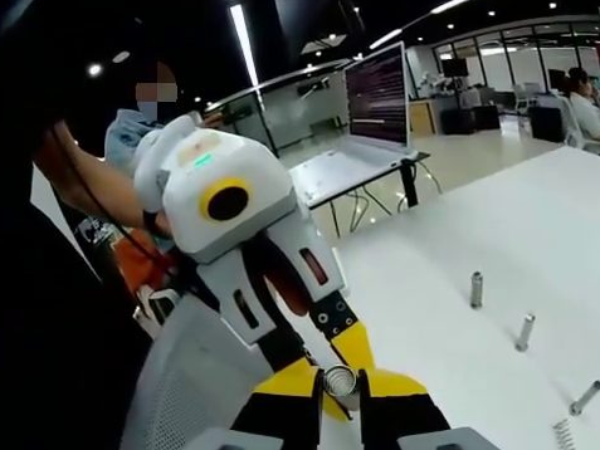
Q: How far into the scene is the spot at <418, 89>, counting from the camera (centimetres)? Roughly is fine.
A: Around 477 centimetres
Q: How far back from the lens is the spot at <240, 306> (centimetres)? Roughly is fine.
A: Around 15 centimetres
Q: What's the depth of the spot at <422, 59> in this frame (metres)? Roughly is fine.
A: Around 4.78 metres
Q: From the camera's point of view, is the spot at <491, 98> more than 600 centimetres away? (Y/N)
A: N
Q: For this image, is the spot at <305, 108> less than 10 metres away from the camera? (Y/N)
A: Y
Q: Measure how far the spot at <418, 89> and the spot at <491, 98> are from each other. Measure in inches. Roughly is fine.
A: Around 62 inches
